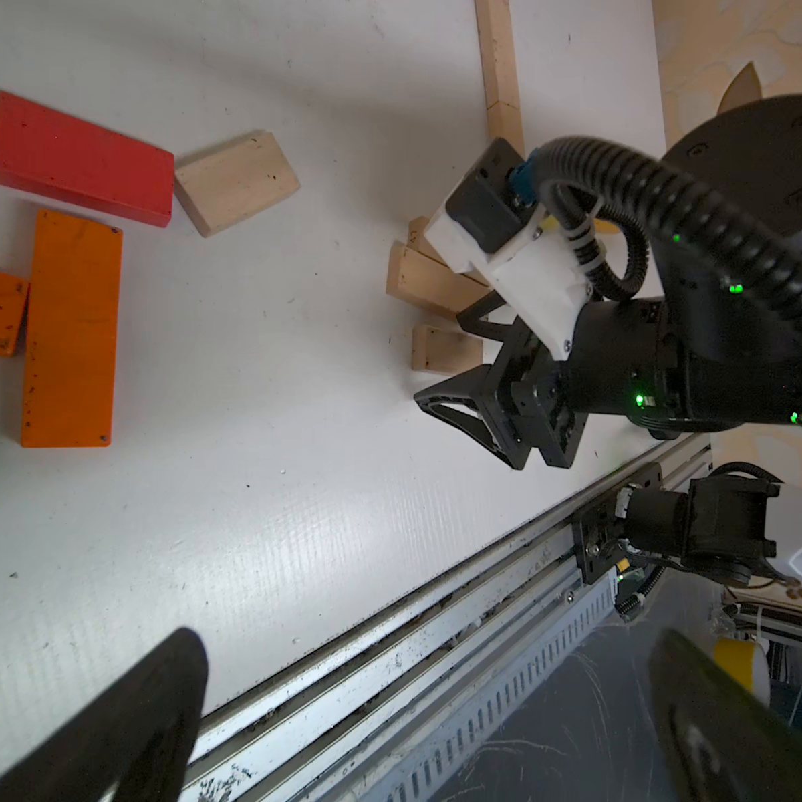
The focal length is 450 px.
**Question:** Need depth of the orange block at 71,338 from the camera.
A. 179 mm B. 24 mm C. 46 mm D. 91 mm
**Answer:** A. 179 mm

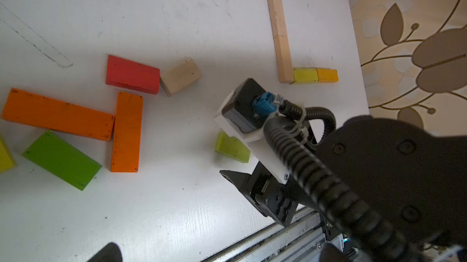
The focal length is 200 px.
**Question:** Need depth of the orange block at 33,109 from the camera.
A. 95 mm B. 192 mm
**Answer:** B. 192 mm

